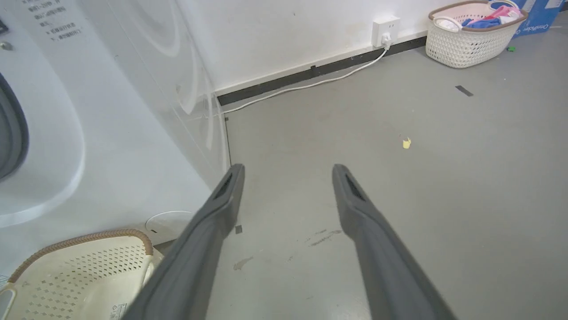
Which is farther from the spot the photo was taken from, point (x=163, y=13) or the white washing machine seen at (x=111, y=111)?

Point (x=163, y=13), it's more distant.

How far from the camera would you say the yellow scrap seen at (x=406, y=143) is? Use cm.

Its depth is about 60.9 centimetres.

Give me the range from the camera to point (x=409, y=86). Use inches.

I'd estimate 30.1 inches.

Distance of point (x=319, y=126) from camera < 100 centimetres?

Yes

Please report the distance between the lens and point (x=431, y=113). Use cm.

That's 66.5 centimetres.

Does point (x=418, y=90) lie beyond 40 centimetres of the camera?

Yes

